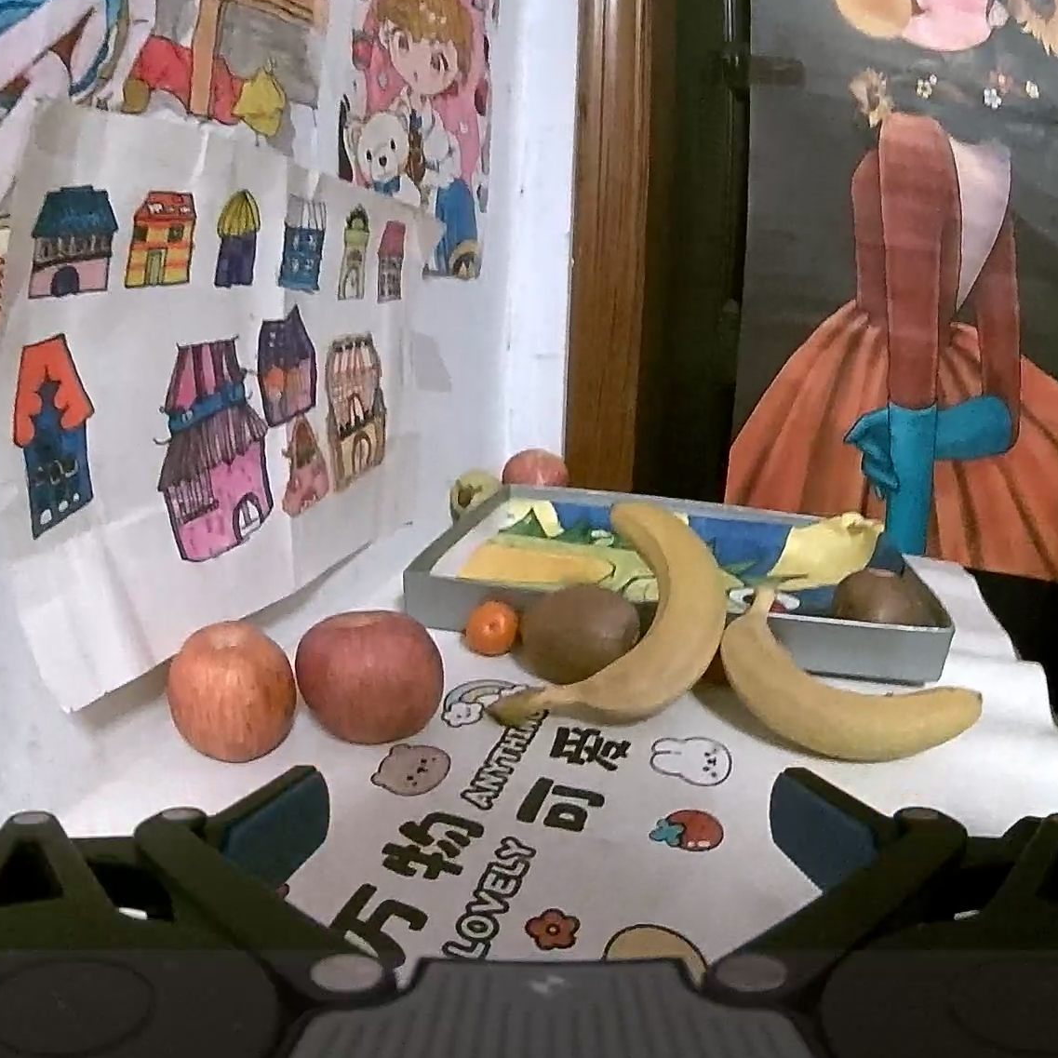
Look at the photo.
**Question:** Suppose the picture is spun 180°: on which side of the red apple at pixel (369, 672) does the kiwi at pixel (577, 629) land, left or right?
**Answer:** Left.

**Question:** Which of the kiwi or the red apple would come nearer the other if slid leftward in the camera's view?
**Answer:** The kiwi.

**Question:** If the camera pans left, will the grey tray at pixel (824, 647) drift toward the middle of the frame?
**Answer:** No.

